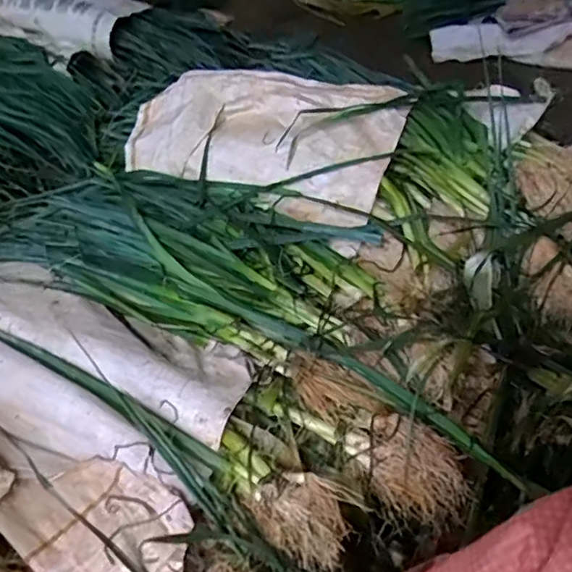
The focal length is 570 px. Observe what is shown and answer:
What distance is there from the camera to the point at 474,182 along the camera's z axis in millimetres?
816

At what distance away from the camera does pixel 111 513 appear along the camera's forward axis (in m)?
0.550

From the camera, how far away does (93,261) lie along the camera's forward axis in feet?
2.690

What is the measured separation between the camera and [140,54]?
1287 mm

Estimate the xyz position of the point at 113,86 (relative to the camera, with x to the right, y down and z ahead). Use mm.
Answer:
(-381, -440, 1251)

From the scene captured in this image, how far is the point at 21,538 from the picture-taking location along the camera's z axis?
1.774 feet

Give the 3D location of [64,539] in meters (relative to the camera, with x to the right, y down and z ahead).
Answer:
(-0.210, 0.241, 0.537)

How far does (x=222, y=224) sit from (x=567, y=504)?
0.607m

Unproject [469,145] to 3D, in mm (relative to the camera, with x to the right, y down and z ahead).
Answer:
(277, -213, 856)

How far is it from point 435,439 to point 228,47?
3.578 ft

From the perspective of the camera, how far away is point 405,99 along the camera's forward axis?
902mm

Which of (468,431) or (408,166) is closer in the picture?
(468,431)

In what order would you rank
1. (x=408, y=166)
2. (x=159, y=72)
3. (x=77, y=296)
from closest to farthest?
1. (x=77, y=296)
2. (x=408, y=166)
3. (x=159, y=72)

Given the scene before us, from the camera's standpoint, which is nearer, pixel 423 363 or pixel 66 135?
pixel 423 363

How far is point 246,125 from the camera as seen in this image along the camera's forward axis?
94.0 centimetres

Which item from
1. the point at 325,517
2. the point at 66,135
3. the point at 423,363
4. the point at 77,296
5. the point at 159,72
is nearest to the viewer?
the point at 325,517

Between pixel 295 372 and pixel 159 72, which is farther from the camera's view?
pixel 159 72

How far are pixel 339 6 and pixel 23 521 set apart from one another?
2.184 metres

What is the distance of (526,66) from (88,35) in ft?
4.464

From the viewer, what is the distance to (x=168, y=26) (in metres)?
1.327

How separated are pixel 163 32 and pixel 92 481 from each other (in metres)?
1.083

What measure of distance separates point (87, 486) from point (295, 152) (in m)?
0.547

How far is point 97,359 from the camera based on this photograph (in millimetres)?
662
